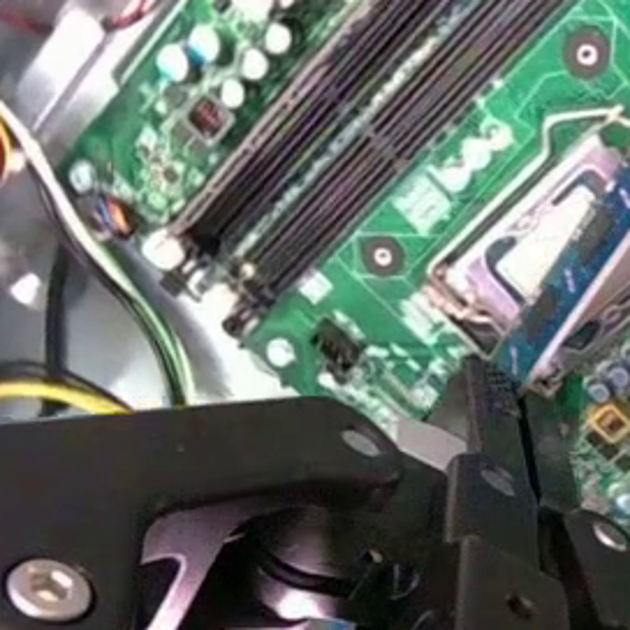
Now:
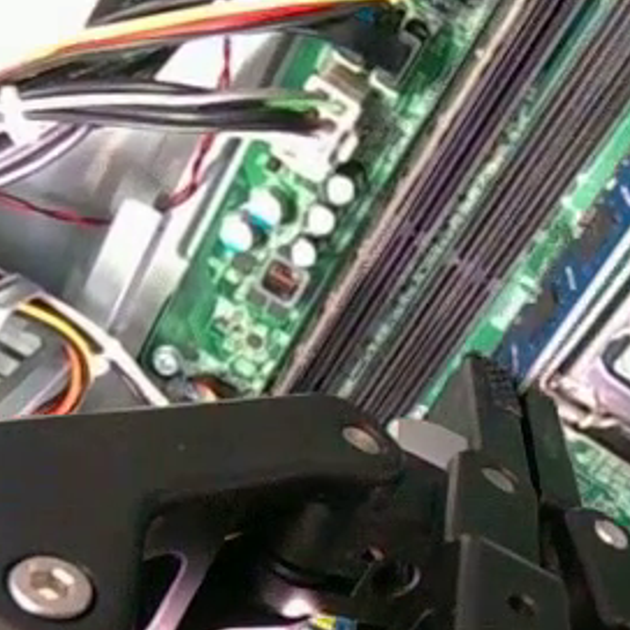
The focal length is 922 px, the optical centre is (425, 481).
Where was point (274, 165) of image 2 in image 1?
[221, 5]
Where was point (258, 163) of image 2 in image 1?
[206, 1]
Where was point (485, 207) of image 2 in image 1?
[405, 90]
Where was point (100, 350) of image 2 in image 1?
[20, 148]
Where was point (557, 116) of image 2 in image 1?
[483, 20]
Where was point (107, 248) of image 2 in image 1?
[44, 57]
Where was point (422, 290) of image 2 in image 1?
[335, 159]
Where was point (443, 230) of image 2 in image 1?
[364, 104]
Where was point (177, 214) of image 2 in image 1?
[119, 37]
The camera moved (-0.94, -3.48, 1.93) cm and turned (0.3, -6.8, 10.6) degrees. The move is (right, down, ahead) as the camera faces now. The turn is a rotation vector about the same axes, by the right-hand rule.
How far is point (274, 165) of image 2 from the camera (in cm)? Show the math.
In image 1: (221, 5)
Lens distortion: small
Without the rotation = (221, 5) rotated by (-0.3, 6.8, -10.6) degrees = (252, 57)
Disparity in y = 57 − 165 = -108 px
Pixels from centre = 57 − 481 = -424 px
Depth = (focal length × move down − pixels from centre × move ahead) / disparity = (922 × (-3.48) − (-424) × 1.93) / (-108) = (-3208.56 − (-818.32)) / (-108) = -2390.24 / (-108) = 22.1 cm
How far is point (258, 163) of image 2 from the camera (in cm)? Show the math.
In image 1: (206, 1)
Lens distortion: small
Without the rotation = (206, 1) rotated by (-0.3, 6.8, -10.6) degrees = (238, 57)
Disparity in y = 57 − 163 = -106 px
Pixels from centre = 57 − 481 = -424 px
Depth = (focal length × move down − pixels from centre × move ahead) / disparity = (922 × (-3.48) − (-424) × 1.93) / (-106) = (-3208.56 − (-818.32)) / (-106) = -2390.24 / (-106) = 22.5 cm
